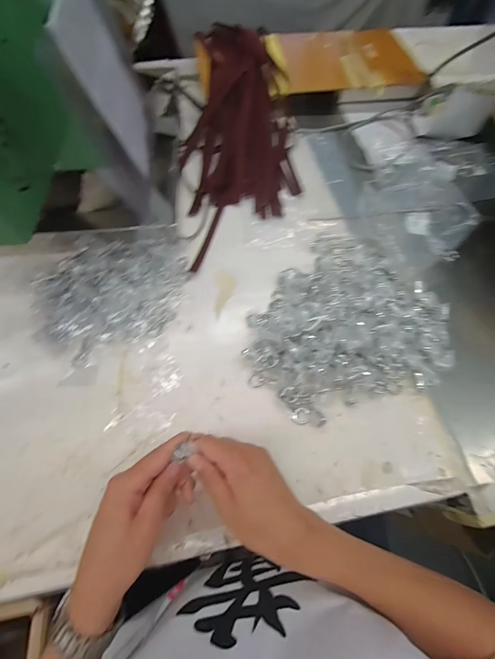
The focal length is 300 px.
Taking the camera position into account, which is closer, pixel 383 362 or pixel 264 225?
pixel 383 362

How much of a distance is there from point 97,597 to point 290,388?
293 millimetres

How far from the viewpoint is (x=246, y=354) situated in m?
0.466

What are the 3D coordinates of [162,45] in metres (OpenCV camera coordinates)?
(-0.405, -1.354, 1.430)

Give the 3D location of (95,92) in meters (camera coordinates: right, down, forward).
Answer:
(-0.185, -0.290, 0.366)

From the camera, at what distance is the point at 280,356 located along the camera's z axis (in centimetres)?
44.6

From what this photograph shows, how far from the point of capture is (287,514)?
289mm

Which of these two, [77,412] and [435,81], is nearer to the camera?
[77,412]

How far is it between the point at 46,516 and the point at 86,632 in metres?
0.171

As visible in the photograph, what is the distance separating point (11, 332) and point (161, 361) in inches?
9.76

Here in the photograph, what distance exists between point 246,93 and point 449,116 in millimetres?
467

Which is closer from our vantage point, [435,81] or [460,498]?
[460,498]

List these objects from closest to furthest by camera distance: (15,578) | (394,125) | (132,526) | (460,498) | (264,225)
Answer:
(132,526) < (15,578) < (460,498) < (264,225) < (394,125)

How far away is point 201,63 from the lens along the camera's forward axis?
2.609 ft

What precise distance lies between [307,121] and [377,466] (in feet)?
4.150

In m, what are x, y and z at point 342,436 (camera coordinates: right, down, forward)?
(0.134, 0.151, 0.423)

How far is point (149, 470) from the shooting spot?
1.008 feet

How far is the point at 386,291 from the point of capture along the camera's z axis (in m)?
0.481

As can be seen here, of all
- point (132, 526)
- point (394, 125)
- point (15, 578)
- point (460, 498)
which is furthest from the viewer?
point (394, 125)

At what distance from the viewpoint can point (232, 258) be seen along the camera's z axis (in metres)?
0.566

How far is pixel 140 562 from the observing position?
11.04 inches

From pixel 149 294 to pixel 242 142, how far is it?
438 mm

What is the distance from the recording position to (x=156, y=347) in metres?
0.480
